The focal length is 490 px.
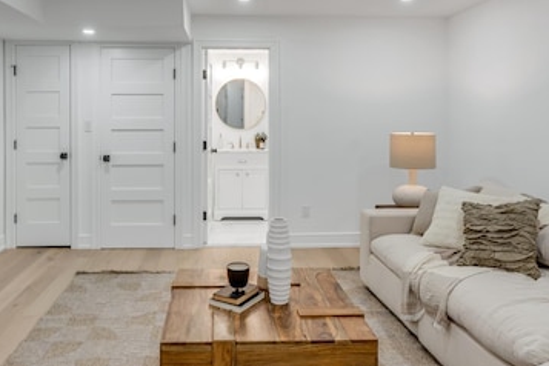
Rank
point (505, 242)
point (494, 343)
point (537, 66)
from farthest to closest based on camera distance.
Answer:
point (537, 66) > point (505, 242) > point (494, 343)

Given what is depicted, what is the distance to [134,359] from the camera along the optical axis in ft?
8.94

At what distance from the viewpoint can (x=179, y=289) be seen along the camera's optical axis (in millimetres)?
2605

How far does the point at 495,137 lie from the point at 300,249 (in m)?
2.08

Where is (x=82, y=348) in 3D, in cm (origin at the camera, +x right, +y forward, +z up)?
(-112, 282, -96)

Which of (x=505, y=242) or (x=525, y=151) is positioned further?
(x=525, y=151)

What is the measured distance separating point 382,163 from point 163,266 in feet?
8.02

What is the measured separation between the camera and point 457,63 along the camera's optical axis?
4.97m

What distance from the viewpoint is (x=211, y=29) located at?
4.80m

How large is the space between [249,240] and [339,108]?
5.69 feet

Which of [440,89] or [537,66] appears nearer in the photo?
[537,66]

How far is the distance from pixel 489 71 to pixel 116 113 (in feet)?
11.6

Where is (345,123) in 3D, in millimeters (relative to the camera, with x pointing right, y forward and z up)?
(714, 5089, 621)

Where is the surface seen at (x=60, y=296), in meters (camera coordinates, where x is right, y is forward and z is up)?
(-1.62, 3.61, -0.85)

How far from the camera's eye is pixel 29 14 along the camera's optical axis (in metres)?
3.52

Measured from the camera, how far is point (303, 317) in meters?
2.30

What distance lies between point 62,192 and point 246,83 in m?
3.11

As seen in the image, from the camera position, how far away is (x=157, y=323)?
320 centimetres

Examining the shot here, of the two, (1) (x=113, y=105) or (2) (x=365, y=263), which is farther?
(1) (x=113, y=105)

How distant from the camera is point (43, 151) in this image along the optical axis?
4779 millimetres

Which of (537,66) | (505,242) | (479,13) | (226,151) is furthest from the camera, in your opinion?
(226,151)

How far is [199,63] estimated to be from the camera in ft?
15.8

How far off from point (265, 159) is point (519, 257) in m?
4.23
